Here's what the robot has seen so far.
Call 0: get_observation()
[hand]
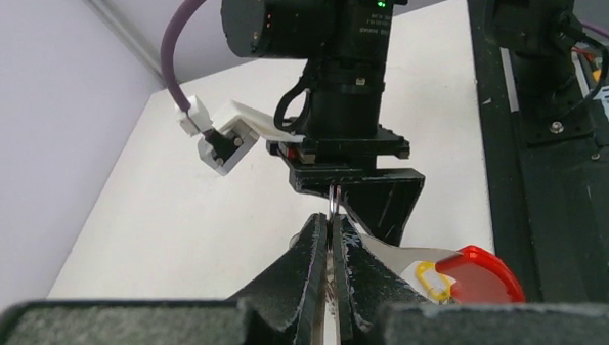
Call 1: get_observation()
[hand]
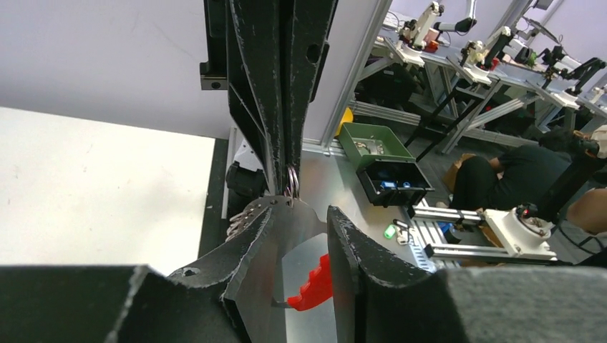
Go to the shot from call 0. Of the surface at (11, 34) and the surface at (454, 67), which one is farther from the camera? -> The surface at (11, 34).
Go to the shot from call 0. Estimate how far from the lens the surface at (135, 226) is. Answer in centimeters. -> 75.1 centimetres.
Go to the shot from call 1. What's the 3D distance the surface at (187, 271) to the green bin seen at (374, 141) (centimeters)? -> 105.6 centimetres.
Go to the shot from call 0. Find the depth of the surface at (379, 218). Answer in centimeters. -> 35.0 centimetres.
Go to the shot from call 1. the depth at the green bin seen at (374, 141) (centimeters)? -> 108.7 centimetres.
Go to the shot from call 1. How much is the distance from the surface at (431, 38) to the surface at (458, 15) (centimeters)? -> 39.7 centimetres.
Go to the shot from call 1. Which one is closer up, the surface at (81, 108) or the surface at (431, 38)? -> The surface at (81, 108).
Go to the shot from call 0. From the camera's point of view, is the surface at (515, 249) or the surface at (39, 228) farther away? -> The surface at (39, 228).
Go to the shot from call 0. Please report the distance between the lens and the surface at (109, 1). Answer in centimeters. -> 88.9 centimetres.
